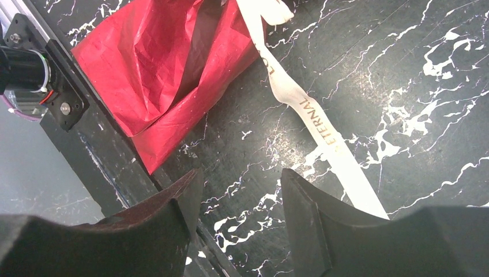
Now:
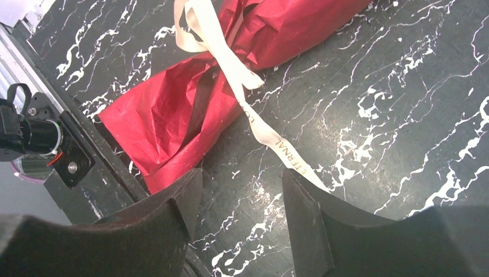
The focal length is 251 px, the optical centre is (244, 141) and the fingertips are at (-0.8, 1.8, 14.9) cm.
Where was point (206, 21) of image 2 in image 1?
out of view
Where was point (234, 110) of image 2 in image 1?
[248, 54]
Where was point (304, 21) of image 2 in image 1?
out of view
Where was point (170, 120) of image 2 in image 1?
[163, 63]
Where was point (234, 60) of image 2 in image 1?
out of view
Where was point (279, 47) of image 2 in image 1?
out of view
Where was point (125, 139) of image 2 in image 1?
[104, 87]
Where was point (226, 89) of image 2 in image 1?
[238, 23]
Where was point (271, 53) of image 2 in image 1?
out of view
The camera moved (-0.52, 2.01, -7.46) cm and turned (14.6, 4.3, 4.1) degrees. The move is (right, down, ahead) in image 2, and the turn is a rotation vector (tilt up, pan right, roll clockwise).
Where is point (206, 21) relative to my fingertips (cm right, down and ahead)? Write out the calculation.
Same point in image 1: out of view, so can't triangulate
Estimated depth ≈ 28.6 cm
Right of the camera ≈ -4.5 cm
Down from the camera ≈ -13.7 cm
Offset = (right, down, depth) − fingertips = (-4.5, -13.7, 28.6) − (-0.8, 1.8, 14.9) = (-3.7, -15.5, 13.7) cm
If I closed now, would that point be between the fingertips? no
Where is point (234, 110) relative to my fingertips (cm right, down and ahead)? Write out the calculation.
Same point in image 1: (248, 54)
Lens distortion: small, but there's too little parallax to triangulate reliably
Estimated depth ≈ 31.2 cm
Right of the camera = (x − centre x) × depth / focal length = (234 − 244) × 31.2 / 251 = -1.2 cm
Down from the camera = (y − centre y) × depth / focal length = (110 − 141) × 31.2 / 251 = -3.9 cm
Offset = (right, down, depth) − fingertips = (-1.2, -3.9, 31.2) − (-0.8, 1.8, 14.9) = (-0.4, -5.7, 16.3) cm
If I closed now, would that point be between the fingertips? no
